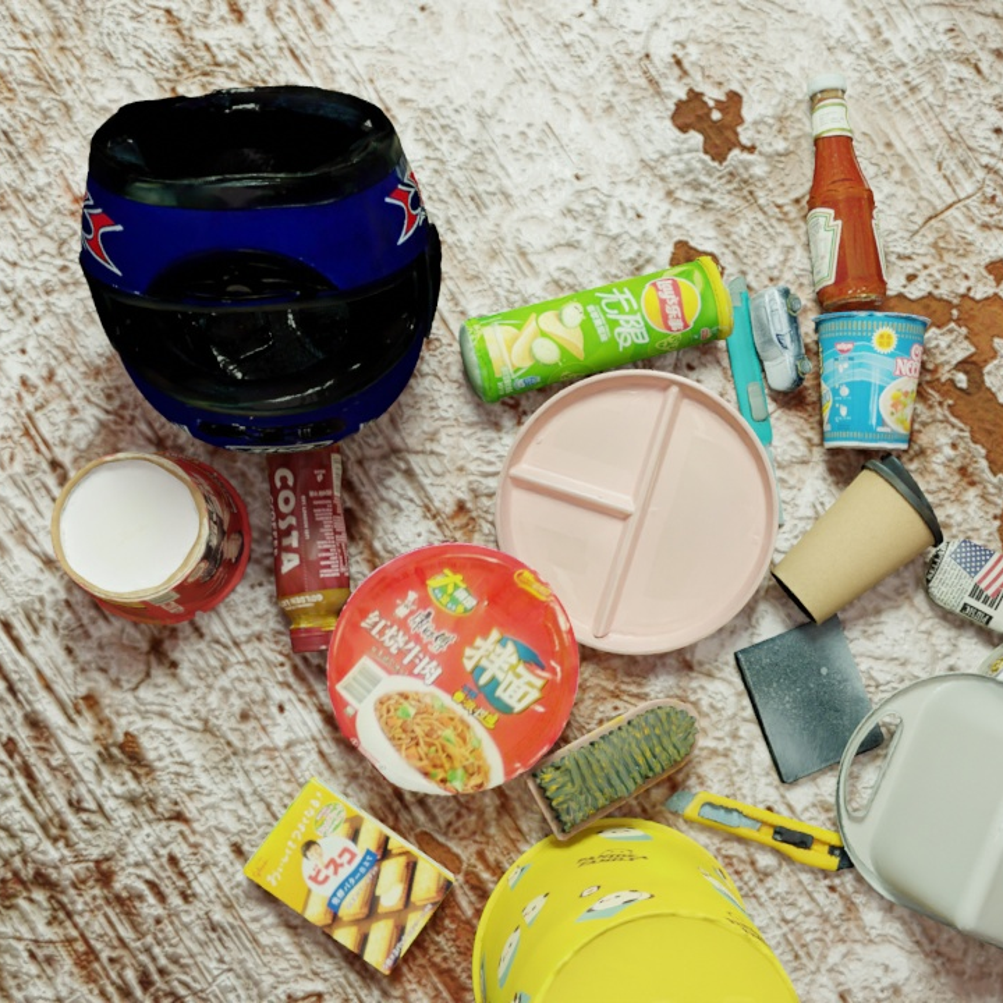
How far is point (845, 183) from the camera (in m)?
1.075
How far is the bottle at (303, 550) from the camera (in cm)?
100.4
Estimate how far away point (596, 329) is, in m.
1.014
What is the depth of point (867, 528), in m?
1.014
